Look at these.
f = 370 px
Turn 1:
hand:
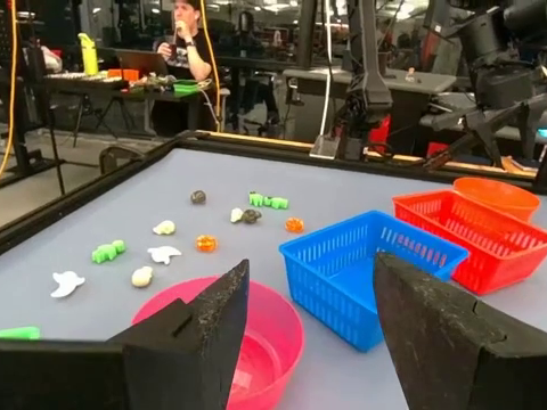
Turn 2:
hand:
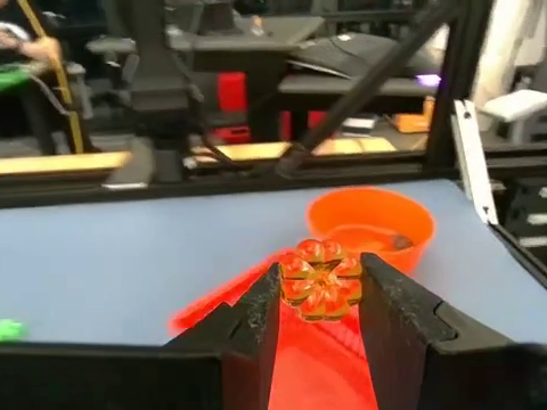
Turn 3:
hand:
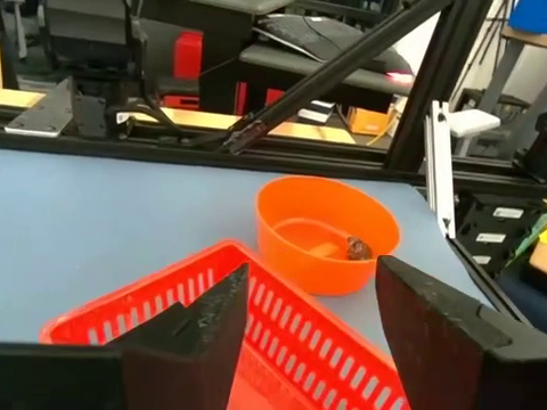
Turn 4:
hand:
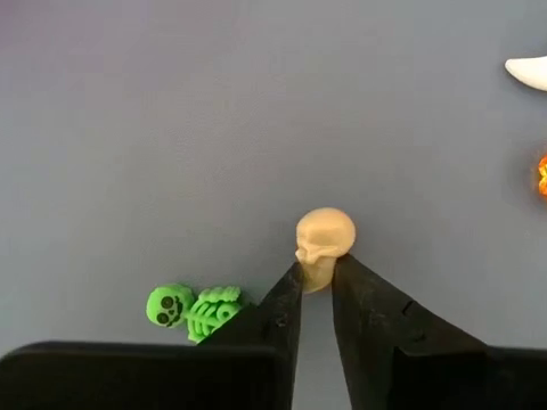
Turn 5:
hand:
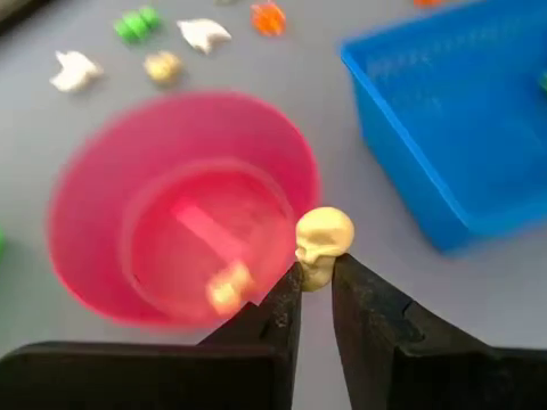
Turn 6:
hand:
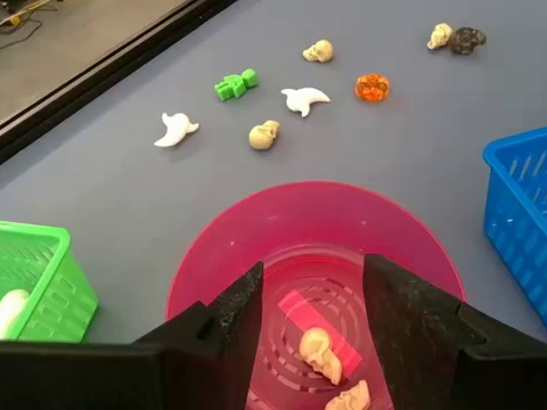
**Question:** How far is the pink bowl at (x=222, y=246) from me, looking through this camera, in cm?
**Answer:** 17.9 centimetres from the camera.

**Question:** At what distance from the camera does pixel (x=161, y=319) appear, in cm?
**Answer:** Roughly 19.7 centimetres from the viewpoint.

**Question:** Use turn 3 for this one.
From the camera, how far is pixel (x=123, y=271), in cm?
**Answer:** Maybe 26.2 centimetres.

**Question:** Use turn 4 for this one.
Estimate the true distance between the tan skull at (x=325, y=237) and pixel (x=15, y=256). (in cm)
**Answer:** About 9.7 centimetres apart.

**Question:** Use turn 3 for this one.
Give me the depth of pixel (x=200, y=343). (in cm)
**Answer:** Pixel (x=200, y=343) sits about 6.1 centimetres away.

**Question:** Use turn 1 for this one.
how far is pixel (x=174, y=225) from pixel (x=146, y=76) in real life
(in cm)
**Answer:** roughly 205.5 centimetres

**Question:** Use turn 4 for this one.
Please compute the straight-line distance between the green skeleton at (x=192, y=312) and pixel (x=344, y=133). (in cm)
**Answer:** Looks like 6.9 centimetres.

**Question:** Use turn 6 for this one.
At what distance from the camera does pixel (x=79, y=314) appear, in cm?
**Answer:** Roughly 18.4 centimetres.

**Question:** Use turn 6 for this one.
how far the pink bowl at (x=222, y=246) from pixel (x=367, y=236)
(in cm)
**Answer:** About 7.1 centimetres apart.

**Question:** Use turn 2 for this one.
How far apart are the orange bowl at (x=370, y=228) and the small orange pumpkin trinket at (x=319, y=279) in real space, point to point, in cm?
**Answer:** About 31.4 centimetres.

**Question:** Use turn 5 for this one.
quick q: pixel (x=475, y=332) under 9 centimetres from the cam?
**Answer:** No

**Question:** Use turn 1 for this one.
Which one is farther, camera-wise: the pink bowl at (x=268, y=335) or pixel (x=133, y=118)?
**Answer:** Probably pixel (x=133, y=118).

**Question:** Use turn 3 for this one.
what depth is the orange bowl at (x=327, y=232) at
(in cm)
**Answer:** The orange bowl at (x=327, y=232) sits about 34.8 centimetres away.

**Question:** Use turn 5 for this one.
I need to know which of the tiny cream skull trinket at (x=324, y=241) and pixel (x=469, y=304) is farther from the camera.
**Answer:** That would be pixel (x=469, y=304).

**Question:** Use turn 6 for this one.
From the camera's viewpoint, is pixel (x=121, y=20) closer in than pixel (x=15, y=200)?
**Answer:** No

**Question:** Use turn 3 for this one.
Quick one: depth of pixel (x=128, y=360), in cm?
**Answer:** Roughly 3.8 centimetres.

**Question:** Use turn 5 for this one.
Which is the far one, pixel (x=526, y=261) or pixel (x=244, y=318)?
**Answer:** I'd go with pixel (x=526, y=261).

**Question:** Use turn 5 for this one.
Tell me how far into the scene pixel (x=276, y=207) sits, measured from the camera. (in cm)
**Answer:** Around 19.7 centimetres.

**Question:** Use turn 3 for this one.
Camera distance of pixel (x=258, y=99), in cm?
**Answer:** About 76.1 centimetres from the camera.

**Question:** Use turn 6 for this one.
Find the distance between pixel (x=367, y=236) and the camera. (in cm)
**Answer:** 18.3 centimetres.

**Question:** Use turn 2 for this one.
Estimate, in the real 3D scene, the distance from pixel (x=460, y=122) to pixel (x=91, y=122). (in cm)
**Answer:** 237.2 centimetres

